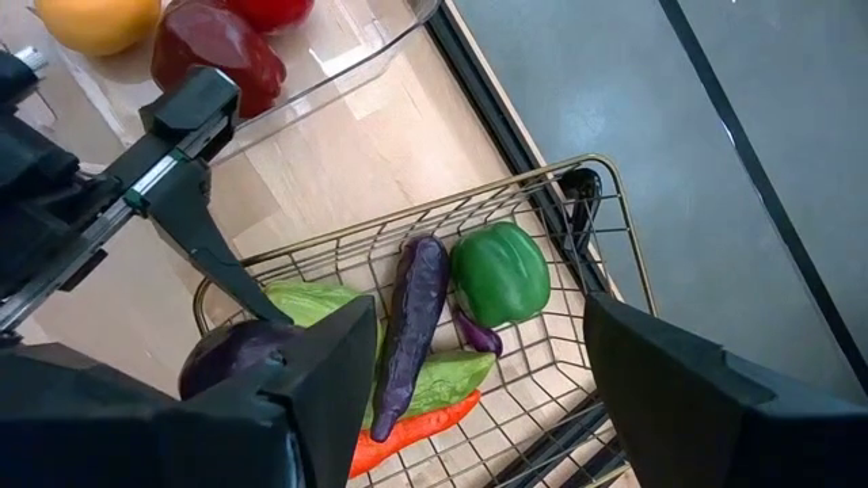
- What are the camera-frame x, y, z coordinates of the long eggplant, in cm? The axes are x right, y down, z forward.
= [-1.4, 6.4, 34.1]
- Quick one: the green pepper relative to the gripper fingertips, in cm, axes x right, y down, z forward?
= [4.3, 0.7, 23.1]
